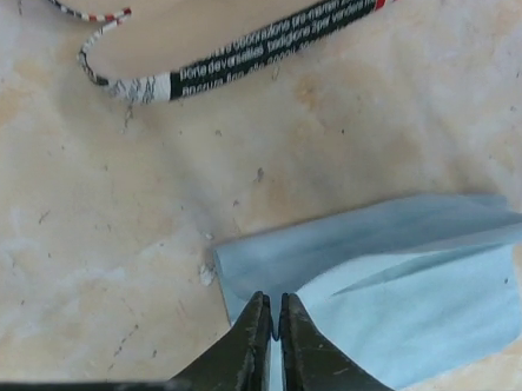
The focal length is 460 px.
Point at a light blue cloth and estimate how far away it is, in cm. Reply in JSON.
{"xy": [404, 280], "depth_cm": 19.9}
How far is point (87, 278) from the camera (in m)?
0.166
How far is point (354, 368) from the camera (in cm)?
8.8
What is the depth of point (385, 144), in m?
0.199
